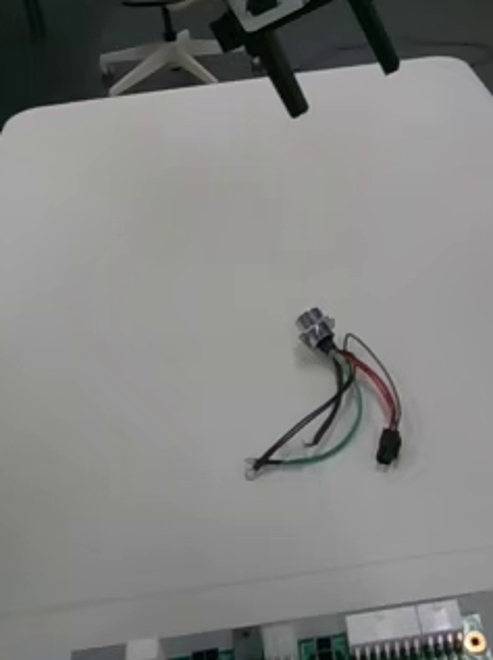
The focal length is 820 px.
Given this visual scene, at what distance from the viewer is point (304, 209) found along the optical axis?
953 millimetres

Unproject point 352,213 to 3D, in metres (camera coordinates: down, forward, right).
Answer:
(-0.135, 0.932, 0.122)

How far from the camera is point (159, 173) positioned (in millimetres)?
1068

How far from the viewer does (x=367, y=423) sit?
0.683 meters

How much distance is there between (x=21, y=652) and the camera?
57.3 centimetres

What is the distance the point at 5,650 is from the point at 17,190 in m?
0.653

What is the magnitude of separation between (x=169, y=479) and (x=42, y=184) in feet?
1.849

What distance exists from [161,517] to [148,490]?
0.094 ft

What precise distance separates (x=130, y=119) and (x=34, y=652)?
2.744 ft

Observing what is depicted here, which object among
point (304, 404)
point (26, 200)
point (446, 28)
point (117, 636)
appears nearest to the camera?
point (117, 636)

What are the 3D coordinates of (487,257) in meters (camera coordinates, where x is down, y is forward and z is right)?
(-0.075, 0.833, 0.249)

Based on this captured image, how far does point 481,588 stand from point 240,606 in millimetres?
159

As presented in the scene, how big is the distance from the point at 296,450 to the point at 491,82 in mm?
2506

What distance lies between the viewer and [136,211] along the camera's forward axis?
39.36 inches

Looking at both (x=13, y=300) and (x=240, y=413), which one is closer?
(x=240, y=413)

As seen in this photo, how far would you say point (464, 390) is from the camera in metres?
0.696

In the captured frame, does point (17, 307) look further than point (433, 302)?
Yes

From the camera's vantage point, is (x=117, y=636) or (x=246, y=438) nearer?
(x=117, y=636)

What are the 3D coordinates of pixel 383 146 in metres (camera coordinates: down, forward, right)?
(-0.241, 1.053, 0.181)

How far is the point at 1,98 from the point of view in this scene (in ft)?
10.249

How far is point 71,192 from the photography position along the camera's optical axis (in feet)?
3.481

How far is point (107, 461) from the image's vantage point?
69.1 centimetres

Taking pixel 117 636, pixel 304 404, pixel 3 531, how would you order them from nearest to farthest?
1. pixel 117 636
2. pixel 3 531
3. pixel 304 404
